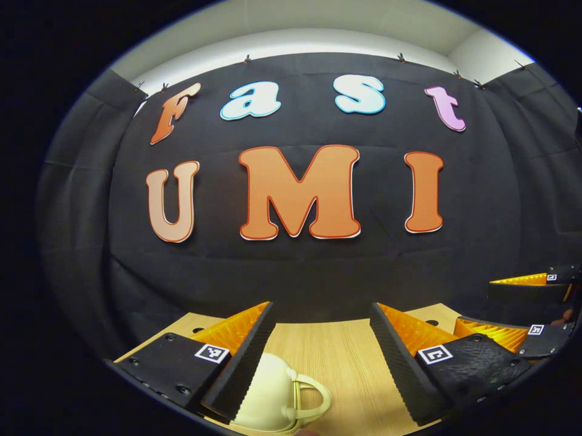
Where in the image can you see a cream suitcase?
(276, 396)

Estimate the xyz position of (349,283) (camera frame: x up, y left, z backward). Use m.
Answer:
(-0.253, -0.193, -0.602)

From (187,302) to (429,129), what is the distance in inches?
49.27

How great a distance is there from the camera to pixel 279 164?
0.58 m

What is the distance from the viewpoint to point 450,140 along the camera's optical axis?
0.52 m

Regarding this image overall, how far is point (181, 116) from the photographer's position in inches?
24.44

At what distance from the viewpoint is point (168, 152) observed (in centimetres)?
62.6

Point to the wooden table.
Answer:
(336, 356)

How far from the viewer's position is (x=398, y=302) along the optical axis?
56.1 centimetres

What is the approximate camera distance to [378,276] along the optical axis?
58.8 cm

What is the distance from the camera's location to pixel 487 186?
50.4 centimetres

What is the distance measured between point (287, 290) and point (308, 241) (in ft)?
0.70

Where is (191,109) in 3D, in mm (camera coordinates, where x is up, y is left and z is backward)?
(514, 447, -621)

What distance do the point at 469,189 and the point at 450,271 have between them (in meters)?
0.39

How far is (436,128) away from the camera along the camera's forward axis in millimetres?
532

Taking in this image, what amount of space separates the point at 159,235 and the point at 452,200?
3.689 ft
